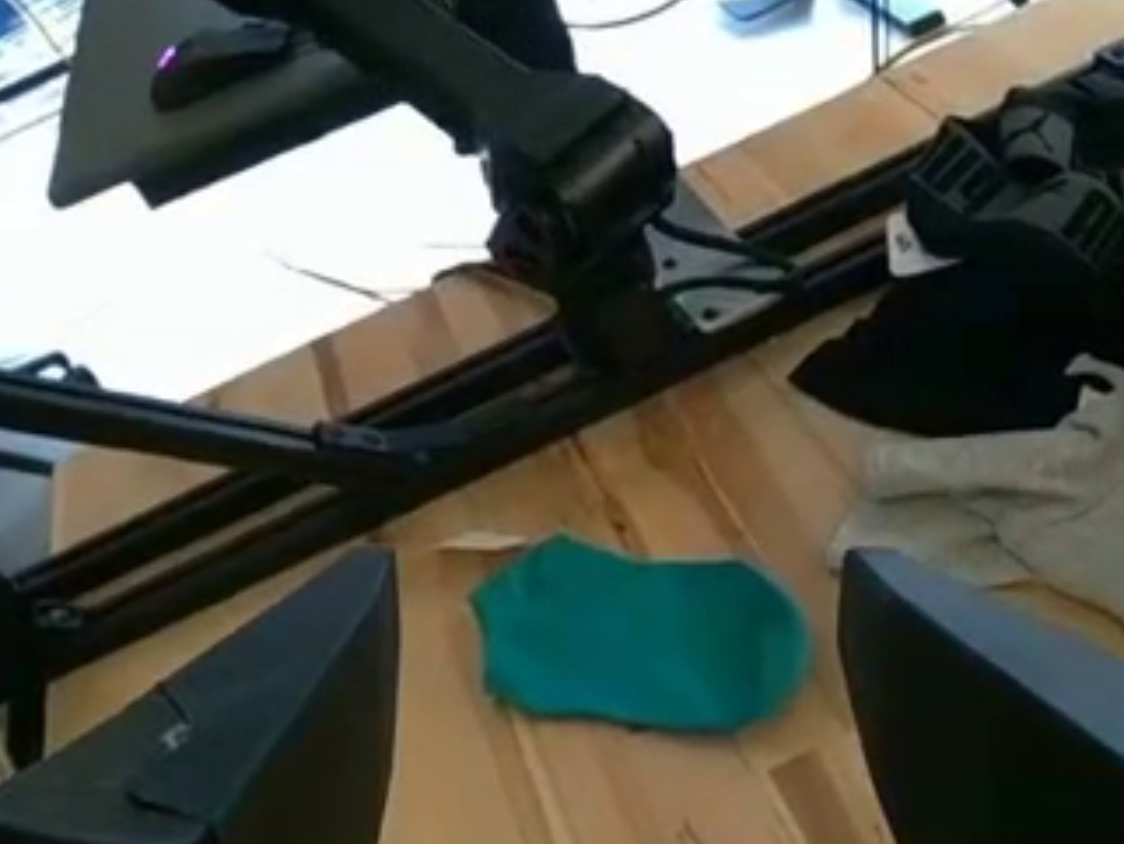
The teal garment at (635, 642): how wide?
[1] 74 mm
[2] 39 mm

1

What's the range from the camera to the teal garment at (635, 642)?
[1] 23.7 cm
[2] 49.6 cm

2

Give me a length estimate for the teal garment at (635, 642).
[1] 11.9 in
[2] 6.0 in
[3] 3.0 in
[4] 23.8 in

2

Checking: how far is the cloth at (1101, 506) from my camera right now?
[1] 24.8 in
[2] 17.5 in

2

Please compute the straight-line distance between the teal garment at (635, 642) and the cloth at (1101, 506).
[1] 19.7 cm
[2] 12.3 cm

1

